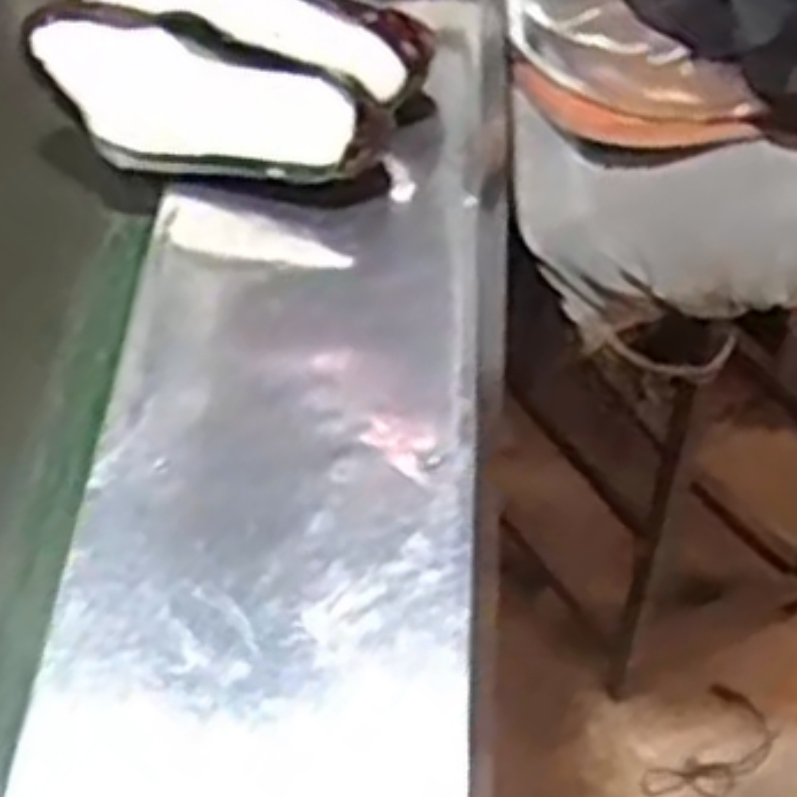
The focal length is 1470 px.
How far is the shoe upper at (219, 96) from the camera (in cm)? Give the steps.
Edge pixels: (24, 41), (374, 156)
Physical span ~ 27.1 cm
Apparent span = sqrt((374 - 24)**2 + (156 - 41)**2) = 368 px
Depth = focal length * physical span / apparent span = 1470 * 27.1 / 368 = 108.3 cm
